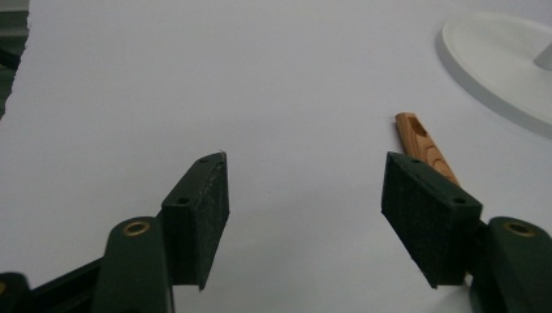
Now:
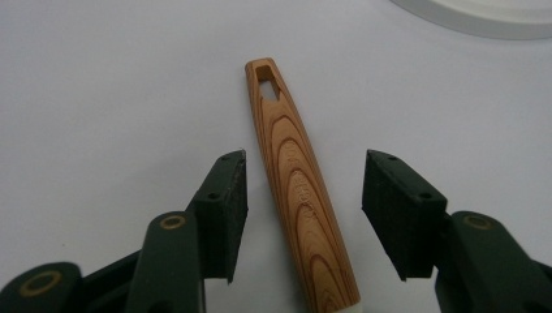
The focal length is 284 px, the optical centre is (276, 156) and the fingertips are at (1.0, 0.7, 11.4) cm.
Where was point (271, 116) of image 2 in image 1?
[424, 144]
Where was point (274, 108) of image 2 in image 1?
[424, 141]
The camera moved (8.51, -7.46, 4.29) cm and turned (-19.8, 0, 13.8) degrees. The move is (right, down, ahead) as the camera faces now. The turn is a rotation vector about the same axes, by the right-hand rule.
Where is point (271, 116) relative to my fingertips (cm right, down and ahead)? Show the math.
Match in image 1: (424, 144)
Lens distortion: small
Corrected for the turn = (424, 144) rotated by (19.8, 0, -13.8) degrees = (419, 1)
Shift in x = 419 - 271 = 148 px
Pixels from centre = 419 - 276 = 143 px
Depth = (focal length * move right - pixels from centre * move ahead) / shift = (284 * 8.51 - 143 * 4.29) / 148 = (2416.84 - 613.47) / 148 = 1803.37 / 148 = 12.2 cm
Right of the camera = (x - centre x) * depth / focal length = (271 - 276) * 12.2 / 284 = -0.2 cm
Down from the camera = (y - centre y) * depth / focal length = (116 - 156) * 12.2 / 284 = -1.7 cm
Offset = (right, down, depth) - fingertips = (-0.2, -1.7, 12.2) - (1.0, 0.7, 11.4) = (-1.2, -2.4, 0.8) cm
Is that point where the fingertips would close? no
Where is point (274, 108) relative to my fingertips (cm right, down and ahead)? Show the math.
Match in image 1: (424, 141)
Lens distortion: small
Corrected for the turn = (424, 141) rotated by (19.8, 0, -13.8) degrees = (419, -3)
Shift in x = 419 - 274 = 145 px
Pixels from centre = 419 - 276 = 143 px
Depth = (focal length * move right - pixels from centre * move ahead) / shift = (284 * 8.51 - 143 * 4.29) / 145 = (2416.84 - 613.47) / 145 = 1803.37 / 145 = 12.4 cm
Right of the camera = (x - centre x) * depth / focal length = (274 - 276) * 12.4 / 284 = -0.1 cm
Down from the camera = (y - centre y) * depth / focal length = (108 - 156) * 12.4 / 284 = -2.1 cm
Offset = (right, down, depth) - fingertips = (-0.1, -2.1, 12.4) - (1.0, 0.7, 11.4) = (-1.1, -2.8, 1.0) cm
Is that point where the fingertips would close? no
